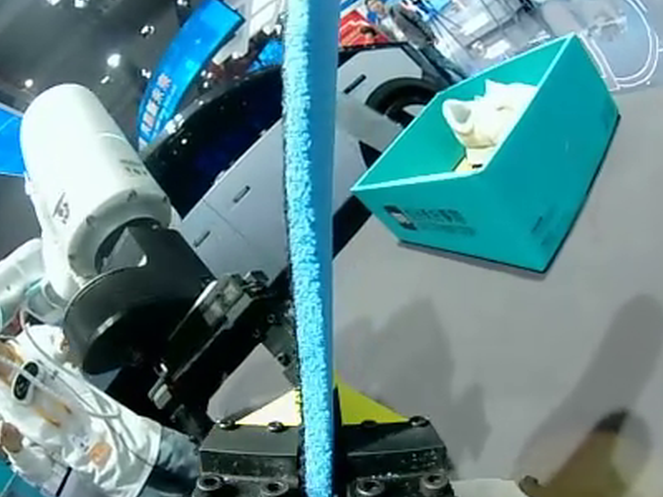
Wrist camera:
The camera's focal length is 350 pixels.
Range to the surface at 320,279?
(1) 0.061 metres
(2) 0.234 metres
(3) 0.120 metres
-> 1
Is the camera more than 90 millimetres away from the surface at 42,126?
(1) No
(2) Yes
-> 2
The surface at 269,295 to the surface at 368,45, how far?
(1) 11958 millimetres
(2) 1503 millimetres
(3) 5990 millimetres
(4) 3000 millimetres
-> 4
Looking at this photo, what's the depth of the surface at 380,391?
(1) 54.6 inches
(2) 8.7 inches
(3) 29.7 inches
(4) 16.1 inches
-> 4
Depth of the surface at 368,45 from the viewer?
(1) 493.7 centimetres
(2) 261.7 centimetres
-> 2
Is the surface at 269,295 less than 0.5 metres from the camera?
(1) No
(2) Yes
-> 2
